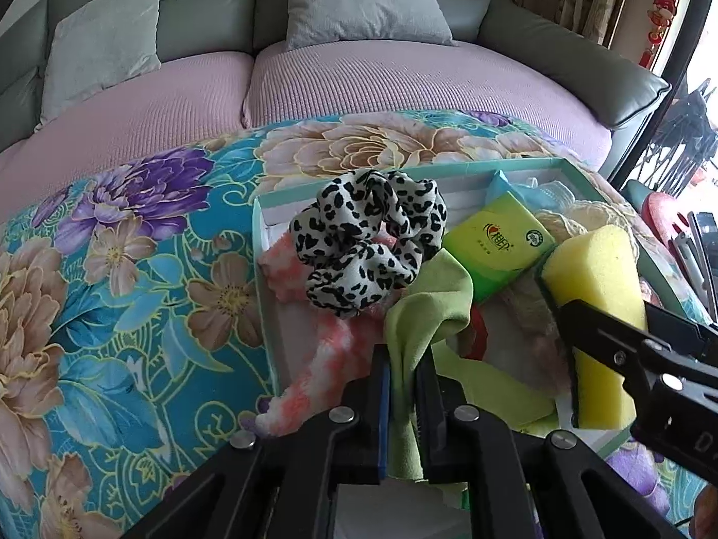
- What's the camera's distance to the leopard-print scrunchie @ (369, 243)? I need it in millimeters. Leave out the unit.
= 131
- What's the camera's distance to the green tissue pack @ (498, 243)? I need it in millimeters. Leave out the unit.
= 180
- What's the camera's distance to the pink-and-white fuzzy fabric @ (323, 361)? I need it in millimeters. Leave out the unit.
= 133
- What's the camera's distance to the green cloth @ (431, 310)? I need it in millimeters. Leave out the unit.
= 114
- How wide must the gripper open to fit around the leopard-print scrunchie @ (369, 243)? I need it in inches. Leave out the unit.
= 2.9
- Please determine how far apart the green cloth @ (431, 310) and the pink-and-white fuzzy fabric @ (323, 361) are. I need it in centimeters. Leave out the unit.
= 5.5
